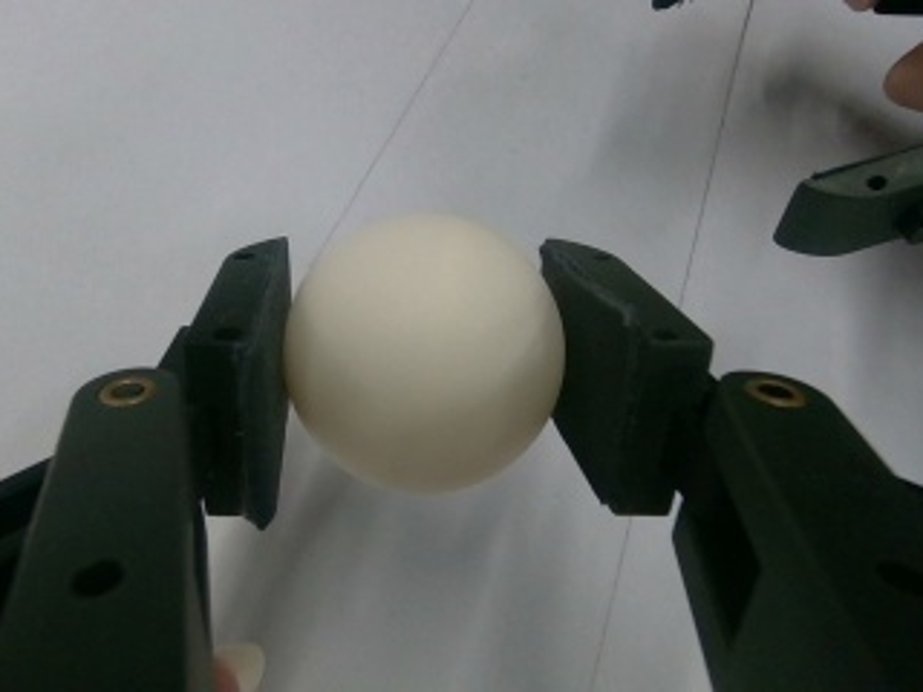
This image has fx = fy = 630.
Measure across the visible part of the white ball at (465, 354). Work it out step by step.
True span: about 3.4 cm
Edge pixels: (286, 354), (563, 354)
Span in pixels = 563 - 286 = 277 px
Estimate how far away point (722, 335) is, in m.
0.172
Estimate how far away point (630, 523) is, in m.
0.142
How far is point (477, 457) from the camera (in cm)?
7.3
